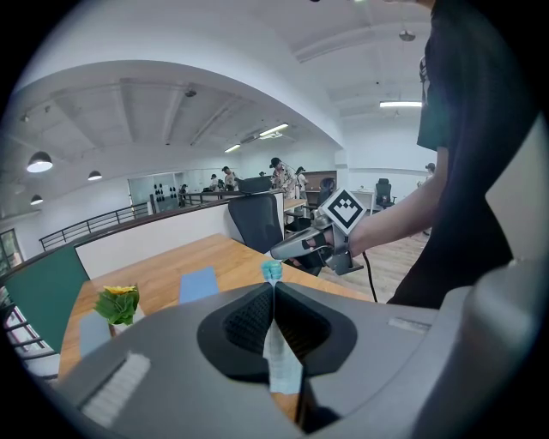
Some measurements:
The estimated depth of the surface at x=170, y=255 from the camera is 62.5 cm.
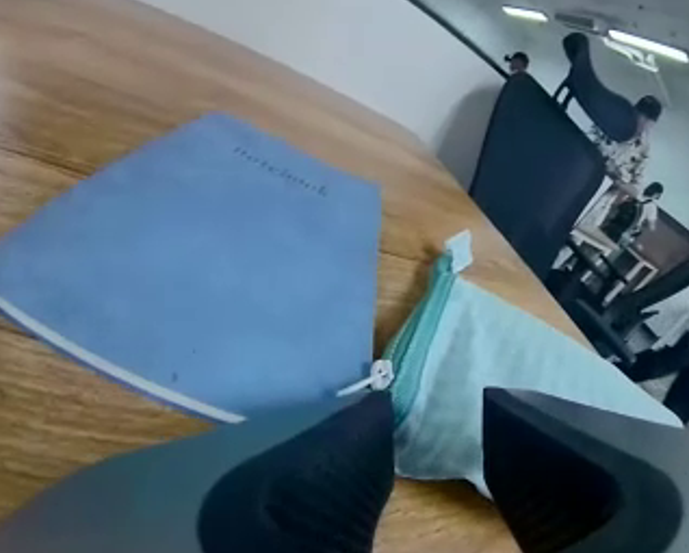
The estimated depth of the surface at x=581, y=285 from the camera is 122.9 cm.
